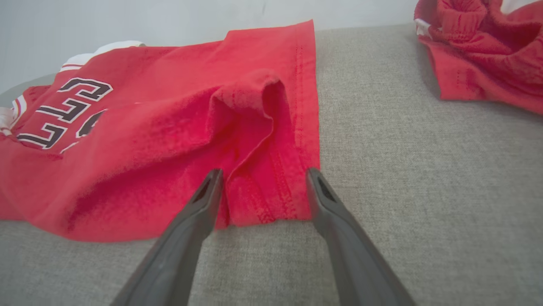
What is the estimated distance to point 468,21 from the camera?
4.79 inches

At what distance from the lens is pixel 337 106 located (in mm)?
145

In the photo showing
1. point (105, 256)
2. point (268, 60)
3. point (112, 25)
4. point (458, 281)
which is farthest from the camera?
point (112, 25)

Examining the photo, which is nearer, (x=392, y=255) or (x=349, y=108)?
(x=392, y=255)

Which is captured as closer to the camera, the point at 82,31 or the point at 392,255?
the point at 392,255

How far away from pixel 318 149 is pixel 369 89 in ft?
0.234

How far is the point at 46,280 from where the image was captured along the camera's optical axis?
0.106 metres

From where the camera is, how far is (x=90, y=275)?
103mm

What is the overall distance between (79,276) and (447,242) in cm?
17.9

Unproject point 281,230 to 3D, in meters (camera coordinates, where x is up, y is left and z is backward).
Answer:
(-0.030, -0.005, -0.101)

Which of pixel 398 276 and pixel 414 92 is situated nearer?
pixel 398 276

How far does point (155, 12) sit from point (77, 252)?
18.60 inches

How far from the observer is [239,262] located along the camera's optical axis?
9.5 centimetres

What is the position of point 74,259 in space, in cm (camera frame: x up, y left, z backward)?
(-5.0, 10.8, -10.9)

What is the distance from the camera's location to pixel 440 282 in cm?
8.0

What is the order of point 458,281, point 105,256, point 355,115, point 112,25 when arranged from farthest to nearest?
point 112,25 > point 355,115 > point 105,256 > point 458,281

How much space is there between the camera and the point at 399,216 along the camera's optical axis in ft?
0.315

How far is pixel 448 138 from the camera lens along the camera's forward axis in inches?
4.57

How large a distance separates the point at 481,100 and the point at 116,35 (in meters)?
0.621

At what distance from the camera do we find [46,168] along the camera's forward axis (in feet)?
0.518

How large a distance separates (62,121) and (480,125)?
1.069ft

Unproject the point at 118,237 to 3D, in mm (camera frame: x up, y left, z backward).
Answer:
(-38, 85, -114)

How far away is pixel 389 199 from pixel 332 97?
8.6 cm
